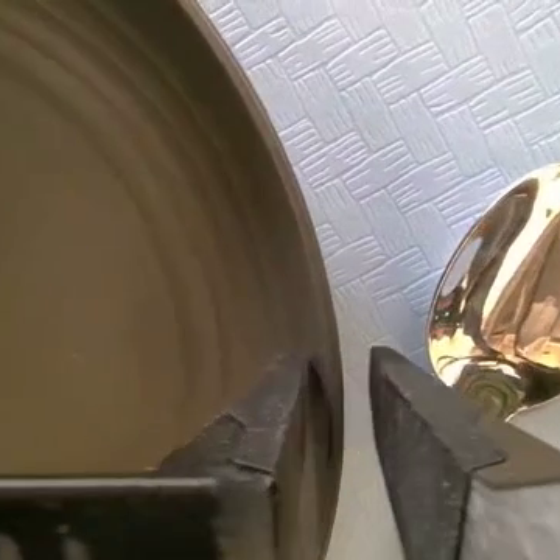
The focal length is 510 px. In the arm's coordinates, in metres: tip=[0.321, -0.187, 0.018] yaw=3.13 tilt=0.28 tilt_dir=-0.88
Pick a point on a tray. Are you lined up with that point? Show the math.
Tray: pixel (21, 249)
Where the gripper would land: (351, 339)
Error right in the image ≈ -0.084 m
Error up in the image ≈ 0.023 m
Image right, in the arm's axes = (cos(yaw), sin(yaw)) = (cos(3.13), sin(3.13)) = (-1.000, 0.012)
Image up, in the arm's axes = (-sin(yaw), cos(yaw)) = (-0.012, -1.000)
Move = error right · image right + error up · image up = -0.084 · (-1.000, 0.012) + 0.023 · (-0.012, -1.000) = (0.084, -0.024) m
Goal = tip + move = (0.321, -0.187) + (0.084, -0.024) = (0.405, -0.211) m
Length of the move = √(0.084² + (-0.024)²) = 0.087 m
Lined up (within 0.02 m)? 0.087 ≥ 0.02, so no
